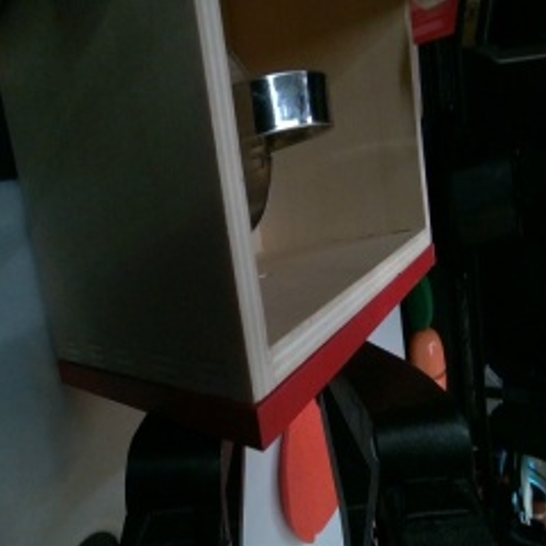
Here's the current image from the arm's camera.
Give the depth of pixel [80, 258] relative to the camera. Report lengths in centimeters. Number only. 8.9
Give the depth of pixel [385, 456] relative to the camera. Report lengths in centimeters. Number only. 7.3
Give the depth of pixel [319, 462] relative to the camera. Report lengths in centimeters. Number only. 19.7
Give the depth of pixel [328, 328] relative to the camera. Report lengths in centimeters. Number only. 8.3
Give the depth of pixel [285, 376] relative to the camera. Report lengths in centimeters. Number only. 7.1
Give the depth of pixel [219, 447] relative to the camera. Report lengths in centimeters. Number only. 7.7
